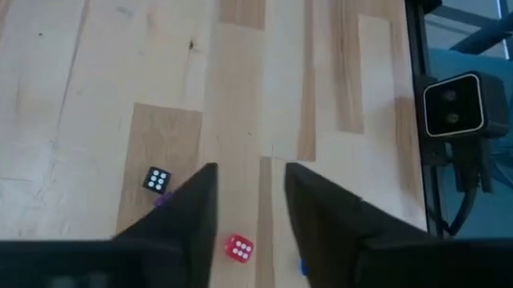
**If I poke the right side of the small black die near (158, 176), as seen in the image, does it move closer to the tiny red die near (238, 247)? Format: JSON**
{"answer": "no"}

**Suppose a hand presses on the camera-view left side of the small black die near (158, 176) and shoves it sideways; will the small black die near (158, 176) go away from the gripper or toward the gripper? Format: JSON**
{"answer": "toward the gripper"}

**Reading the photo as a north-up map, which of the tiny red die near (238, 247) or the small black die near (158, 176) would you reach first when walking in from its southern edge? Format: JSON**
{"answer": "the tiny red die"}

